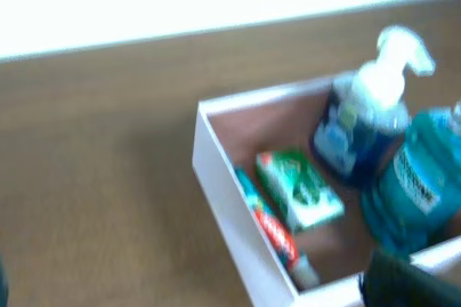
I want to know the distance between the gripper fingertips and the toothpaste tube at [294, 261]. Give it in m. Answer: 0.270
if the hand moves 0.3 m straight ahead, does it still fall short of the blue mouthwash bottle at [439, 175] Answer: No.
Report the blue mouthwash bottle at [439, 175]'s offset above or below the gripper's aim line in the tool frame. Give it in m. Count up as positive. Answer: -0.079
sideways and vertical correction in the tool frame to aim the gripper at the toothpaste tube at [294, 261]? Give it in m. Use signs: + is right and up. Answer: 0.096, -0.176
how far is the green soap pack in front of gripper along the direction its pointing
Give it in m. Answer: 0.228
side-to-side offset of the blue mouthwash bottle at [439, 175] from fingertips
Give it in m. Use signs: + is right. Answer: 0.195
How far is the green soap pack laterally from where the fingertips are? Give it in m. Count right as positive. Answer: 0.116
